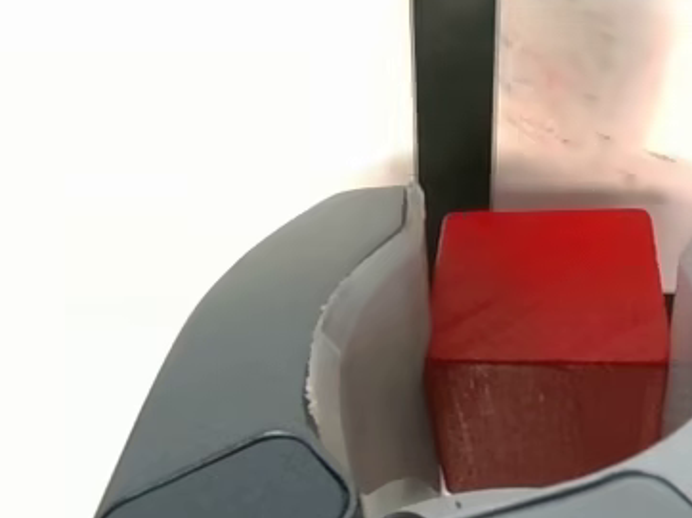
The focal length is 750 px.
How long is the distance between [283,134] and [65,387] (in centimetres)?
11.9

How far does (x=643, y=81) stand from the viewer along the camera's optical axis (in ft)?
0.498

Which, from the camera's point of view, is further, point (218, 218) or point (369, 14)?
point (218, 218)

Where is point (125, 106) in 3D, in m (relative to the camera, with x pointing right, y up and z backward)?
(-0.052, 0.037, -0.186)

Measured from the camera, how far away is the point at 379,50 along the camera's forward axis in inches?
6.41

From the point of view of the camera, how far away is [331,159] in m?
0.179

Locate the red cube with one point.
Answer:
[547, 285]

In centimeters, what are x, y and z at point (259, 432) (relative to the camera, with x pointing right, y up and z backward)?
(-0.9, -1.8, -7.7)

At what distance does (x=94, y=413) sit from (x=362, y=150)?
0.132 m

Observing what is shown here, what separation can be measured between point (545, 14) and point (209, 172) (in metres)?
0.089

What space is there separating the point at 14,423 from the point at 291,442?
214mm

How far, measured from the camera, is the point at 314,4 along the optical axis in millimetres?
161

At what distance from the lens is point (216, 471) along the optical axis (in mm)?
74

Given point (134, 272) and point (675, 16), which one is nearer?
point (675, 16)

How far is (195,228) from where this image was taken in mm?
199

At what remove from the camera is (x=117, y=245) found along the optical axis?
208 millimetres

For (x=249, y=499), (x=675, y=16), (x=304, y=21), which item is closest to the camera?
(x=249, y=499)

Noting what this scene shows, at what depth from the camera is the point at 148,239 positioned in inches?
8.06
